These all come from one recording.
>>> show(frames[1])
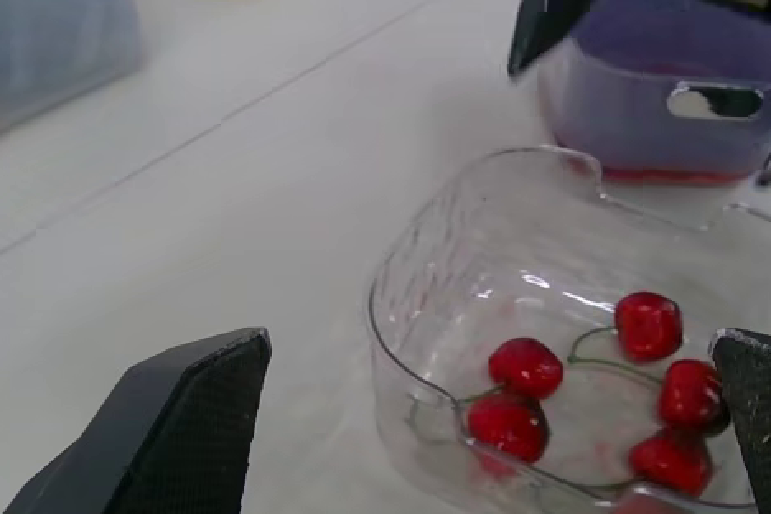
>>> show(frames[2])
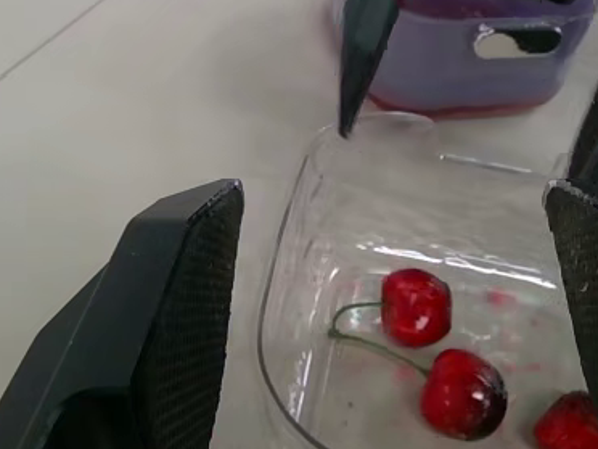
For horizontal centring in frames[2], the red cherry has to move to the left.
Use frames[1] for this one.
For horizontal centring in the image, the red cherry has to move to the left.
